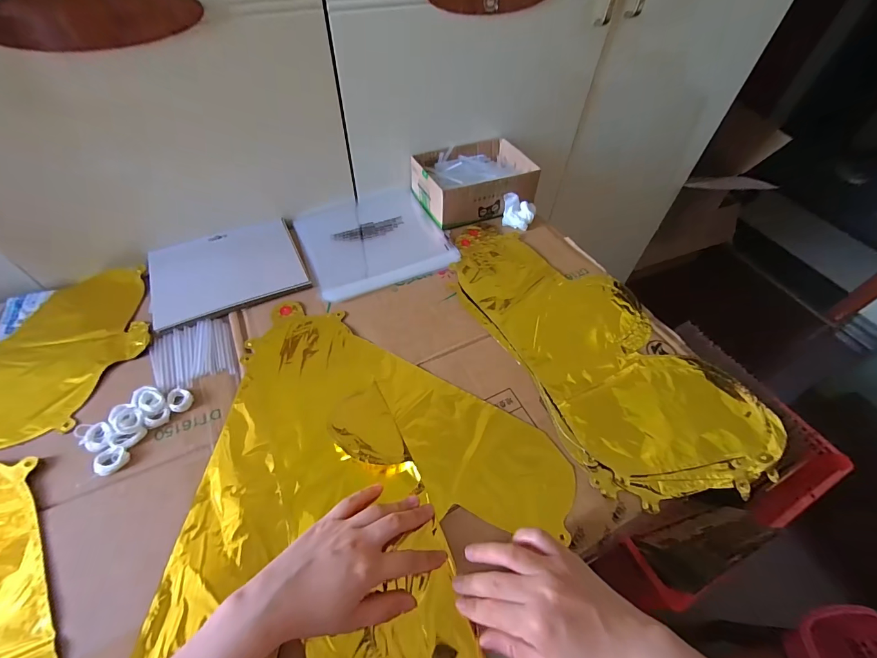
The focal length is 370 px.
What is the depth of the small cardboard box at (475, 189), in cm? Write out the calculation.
Edges: (414, 196), (540, 169)
True size: about 21.8 cm
Size in pixels = sqrt((540 - 414)^2 + (196 - 169)^2) = 129 px
Distance from the camera = focal length * true size / size in pixels = 370 * 21.8 / 129 = 62.5 cm
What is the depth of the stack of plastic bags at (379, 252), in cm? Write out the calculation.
Edges: (311, 269), (440, 228)
True size: about 21.8 cm
Size in pixels = sqrt((440 - 311)^2 + (269 - 228)^2) = 135 px
Distance from the camera = focal length * true size / size in pixels = 370 * 21.8 / 135 = 59.7 cm
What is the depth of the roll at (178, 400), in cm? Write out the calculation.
Edges: (166, 400), (194, 400)
True size: about 3.0 cm
Size in pixels = 194 - 166 = 28 px
Distance from the camera = focal length * true size / size in pixels = 370 * 3.0 / 28 = 39.6 cm
